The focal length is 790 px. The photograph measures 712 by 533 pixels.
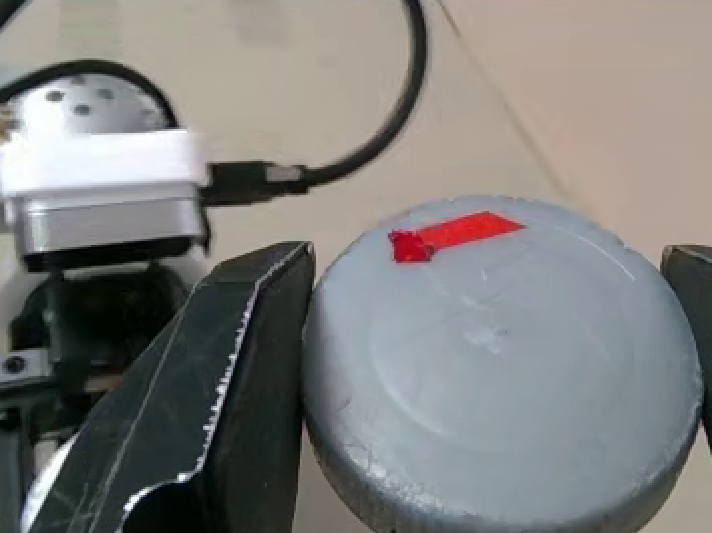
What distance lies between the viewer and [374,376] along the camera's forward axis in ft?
0.277

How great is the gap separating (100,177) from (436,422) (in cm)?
14.8

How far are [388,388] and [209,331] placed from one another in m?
0.020

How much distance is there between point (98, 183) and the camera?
0.203 m

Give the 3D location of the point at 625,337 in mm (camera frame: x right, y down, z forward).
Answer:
(30, 8, 87)

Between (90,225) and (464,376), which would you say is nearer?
(464,376)

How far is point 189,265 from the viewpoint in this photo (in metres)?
0.232

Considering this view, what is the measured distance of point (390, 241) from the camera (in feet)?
0.321

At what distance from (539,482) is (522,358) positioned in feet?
0.046

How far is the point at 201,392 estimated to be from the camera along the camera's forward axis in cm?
6.7

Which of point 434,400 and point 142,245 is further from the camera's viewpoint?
point 142,245

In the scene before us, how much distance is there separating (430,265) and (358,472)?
0.088 ft

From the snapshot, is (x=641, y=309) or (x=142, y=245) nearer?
(x=641, y=309)

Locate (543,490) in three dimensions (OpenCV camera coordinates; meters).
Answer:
(0.018, 0.021, 0.075)

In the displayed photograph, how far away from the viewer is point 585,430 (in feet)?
0.260

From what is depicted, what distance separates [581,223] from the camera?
3.91 inches

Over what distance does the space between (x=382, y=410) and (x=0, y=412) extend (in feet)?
0.593

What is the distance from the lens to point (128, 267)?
0.225 metres

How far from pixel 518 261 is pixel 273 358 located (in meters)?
0.033

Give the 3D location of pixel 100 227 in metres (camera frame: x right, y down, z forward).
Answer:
(-0.064, -0.010, 0.207)

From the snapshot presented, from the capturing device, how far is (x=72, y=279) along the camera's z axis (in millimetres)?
223
